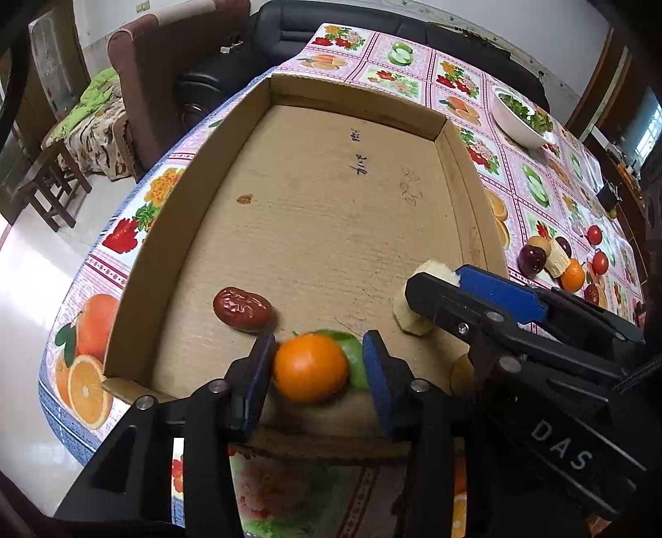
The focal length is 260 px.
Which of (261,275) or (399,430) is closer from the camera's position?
(399,430)

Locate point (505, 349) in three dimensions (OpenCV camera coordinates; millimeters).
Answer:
(54, 23, 57)

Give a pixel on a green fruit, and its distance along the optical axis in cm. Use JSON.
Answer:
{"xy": [357, 359], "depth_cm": 12.0}

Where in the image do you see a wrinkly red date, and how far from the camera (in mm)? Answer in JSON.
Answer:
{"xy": [242, 309], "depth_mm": 120}

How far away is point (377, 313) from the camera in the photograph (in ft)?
0.47

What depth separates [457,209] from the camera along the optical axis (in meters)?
0.19

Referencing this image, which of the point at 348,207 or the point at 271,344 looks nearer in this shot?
the point at 271,344

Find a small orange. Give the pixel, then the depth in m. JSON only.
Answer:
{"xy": [310, 367], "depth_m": 0.100}

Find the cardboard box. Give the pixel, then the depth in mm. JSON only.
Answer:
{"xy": [174, 265], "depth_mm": 135}

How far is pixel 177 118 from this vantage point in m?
1.01

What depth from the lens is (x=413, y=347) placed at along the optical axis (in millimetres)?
137

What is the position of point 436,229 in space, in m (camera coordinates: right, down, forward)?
(0.092, -0.033, 0.181)

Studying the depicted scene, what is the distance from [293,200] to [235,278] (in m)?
0.07

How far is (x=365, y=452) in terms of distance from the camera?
82mm

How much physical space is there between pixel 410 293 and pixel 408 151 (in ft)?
0.58

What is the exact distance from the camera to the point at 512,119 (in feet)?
0.86

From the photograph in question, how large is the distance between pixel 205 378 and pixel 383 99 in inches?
11.36

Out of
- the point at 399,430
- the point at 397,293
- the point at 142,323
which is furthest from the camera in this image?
the point at 397,293

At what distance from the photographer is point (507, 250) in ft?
0.62

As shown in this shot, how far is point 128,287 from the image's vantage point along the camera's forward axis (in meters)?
0.10

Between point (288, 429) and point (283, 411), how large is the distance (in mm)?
10
